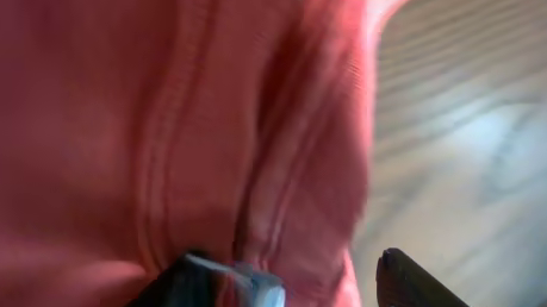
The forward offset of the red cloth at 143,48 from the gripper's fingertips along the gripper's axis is 2.5 cm.
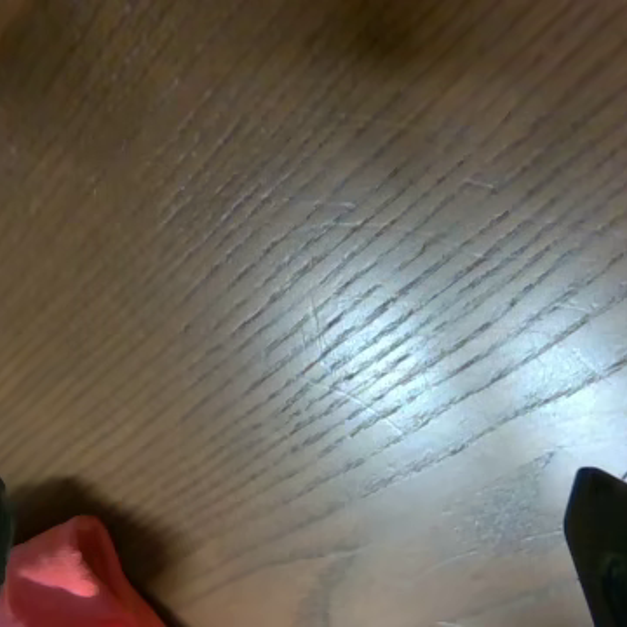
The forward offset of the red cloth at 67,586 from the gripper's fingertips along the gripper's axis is 7.1 cm.
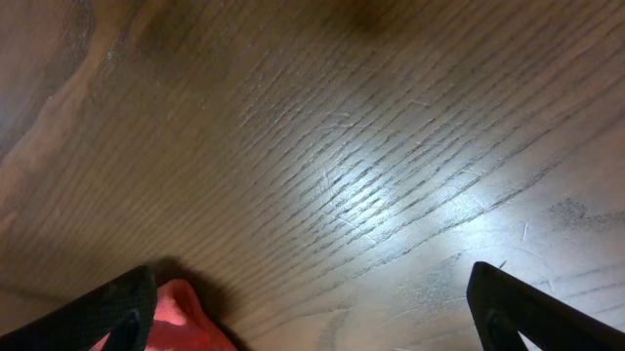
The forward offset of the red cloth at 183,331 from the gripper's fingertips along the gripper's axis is 7.1 cm.
